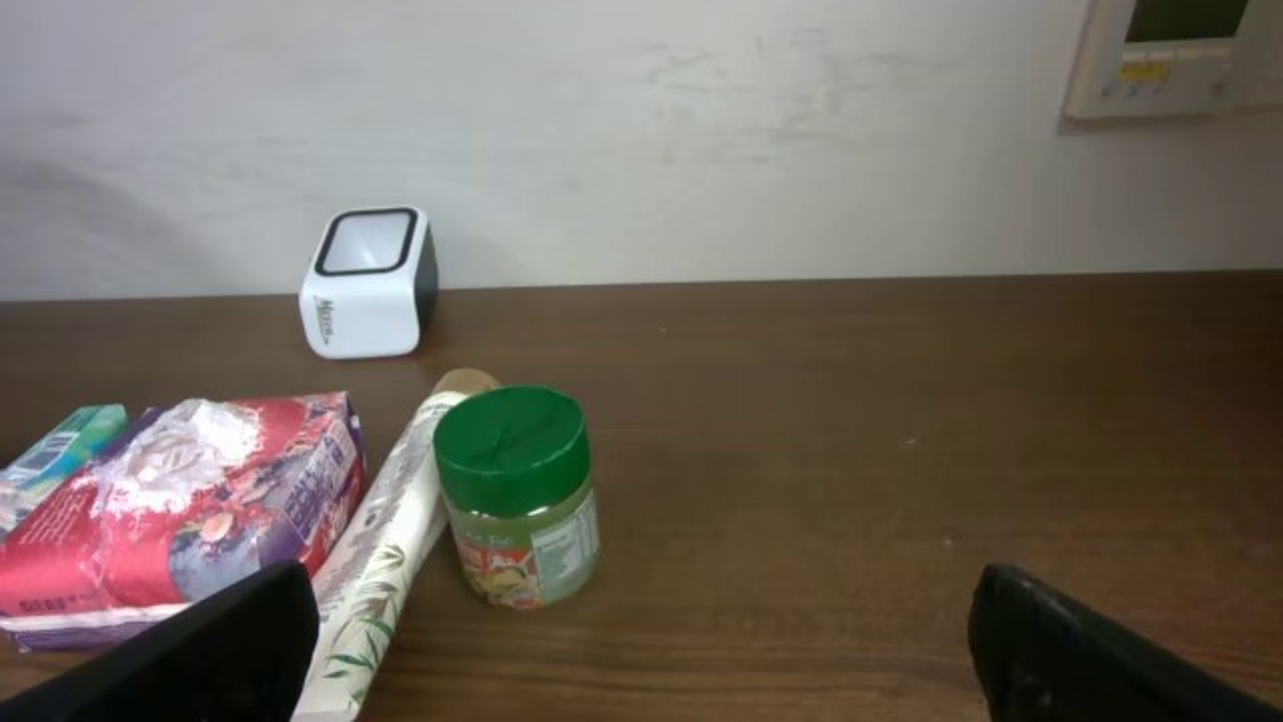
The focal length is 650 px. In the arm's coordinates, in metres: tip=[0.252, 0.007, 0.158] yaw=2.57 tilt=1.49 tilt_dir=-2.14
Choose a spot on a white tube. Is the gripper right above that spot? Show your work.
White tube: pixel (367, 572)
Where the gripper would land: below the picture
Error right in the picture ~ -0.121 m
Error up in the picture ~ 0.128 m
Picture right, in the arm's axes = (cos(yaw), sin(yaw)) = (cos(2.57), sin(2.57)) = (-0.841, 0.541)
Picture up, in the arm's axes = (-sin(yaw), cos(yaw)) = (-0.541, -0.841)
Move = error right * picture right + error up * picture up = -0.121 * (-0.841, 0.541) + 0.128 * (-0.541, -0.841) = (0.033, -0.173) m
Goal = tip + move = (0.252, 0.007) + (0.033, -0.173) = (0.285, -0.166) m
Distance to move = sqrt(0.033**2 + (-0.173)**2) = 0.176 m
Lined up (within 0.02 m)? 0.176 >= 0.02, so no
